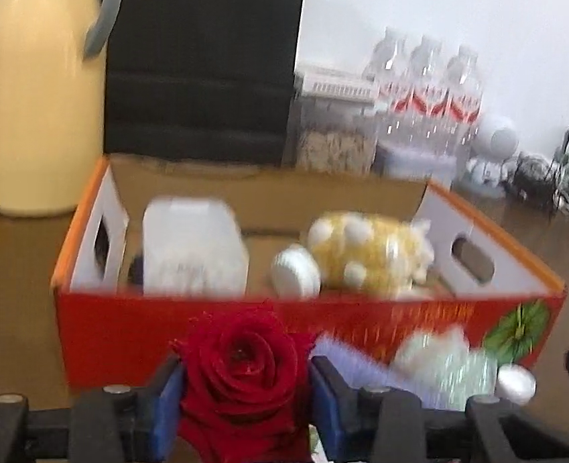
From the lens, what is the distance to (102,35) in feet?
1.367

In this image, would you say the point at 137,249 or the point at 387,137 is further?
the point at 387,137

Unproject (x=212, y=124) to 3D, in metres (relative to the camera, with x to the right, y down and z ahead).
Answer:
(-0.088, -0.132, 0.606)

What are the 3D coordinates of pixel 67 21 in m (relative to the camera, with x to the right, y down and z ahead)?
(-0.199, -0.198, 0.406)

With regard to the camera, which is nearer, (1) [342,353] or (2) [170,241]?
(1) [342,353]

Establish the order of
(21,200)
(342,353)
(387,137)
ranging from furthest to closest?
(387,137)
(21,200)
(342,353)

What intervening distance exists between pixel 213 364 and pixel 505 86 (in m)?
0.810

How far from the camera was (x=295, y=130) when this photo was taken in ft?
2.167

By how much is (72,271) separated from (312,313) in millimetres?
132

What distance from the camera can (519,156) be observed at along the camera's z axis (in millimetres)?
807

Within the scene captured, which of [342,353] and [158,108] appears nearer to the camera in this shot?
[342,353]

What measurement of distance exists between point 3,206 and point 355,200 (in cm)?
35.7

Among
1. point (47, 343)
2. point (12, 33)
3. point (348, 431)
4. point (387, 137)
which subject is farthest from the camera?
point (387, 137)

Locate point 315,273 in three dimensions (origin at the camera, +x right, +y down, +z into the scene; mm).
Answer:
(23, 31, 370)

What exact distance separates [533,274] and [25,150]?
18.03 inches

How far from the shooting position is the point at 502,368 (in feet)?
1.053

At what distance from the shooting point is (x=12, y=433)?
0.077m

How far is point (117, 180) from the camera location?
1.429 ft

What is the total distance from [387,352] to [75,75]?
36.9 cm

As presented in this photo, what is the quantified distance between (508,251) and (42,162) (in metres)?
0.428

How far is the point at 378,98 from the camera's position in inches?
23.46

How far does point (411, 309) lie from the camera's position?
0.277m

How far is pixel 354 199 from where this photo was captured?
1.630 feet
